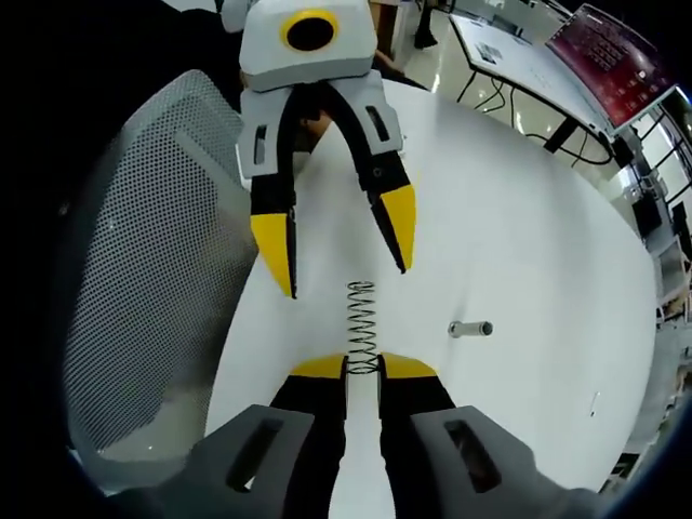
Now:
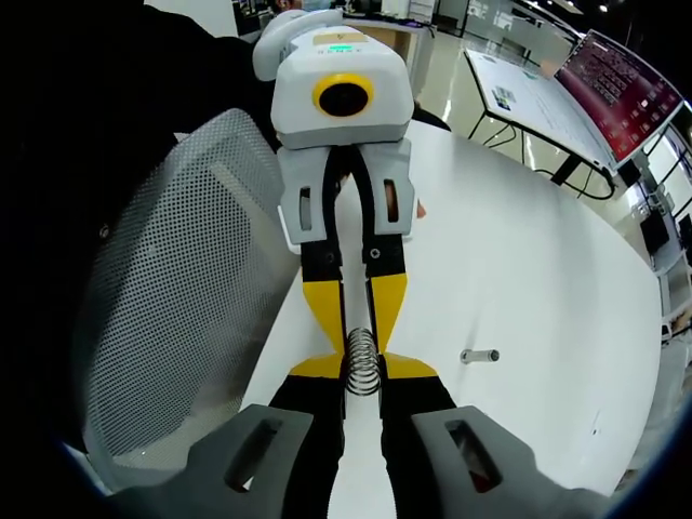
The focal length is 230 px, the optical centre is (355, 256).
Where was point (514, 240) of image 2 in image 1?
[505, 203]
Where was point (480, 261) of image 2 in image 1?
[469, 223]
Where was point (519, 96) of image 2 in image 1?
[506, 54]
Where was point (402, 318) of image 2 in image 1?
[382, 285]
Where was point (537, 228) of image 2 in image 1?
[530, 193]
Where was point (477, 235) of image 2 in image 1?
[464, 195]
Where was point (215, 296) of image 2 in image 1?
[179, 270]
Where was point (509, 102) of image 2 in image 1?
[495, 57]
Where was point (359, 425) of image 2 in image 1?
hidden
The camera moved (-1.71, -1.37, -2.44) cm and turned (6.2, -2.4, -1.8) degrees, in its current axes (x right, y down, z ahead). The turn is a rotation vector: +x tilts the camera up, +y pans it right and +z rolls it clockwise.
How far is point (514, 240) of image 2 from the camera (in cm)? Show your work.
Same point in image 1: (505, 203)
Lens distortion: too large to triangulate
Depth by eye ≈ 27.6 cm
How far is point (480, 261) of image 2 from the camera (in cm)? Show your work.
Same point in image 1: (469, 223)
Lens distortion: too large to triangulate
Depth by eye ≈ 26.2 cm
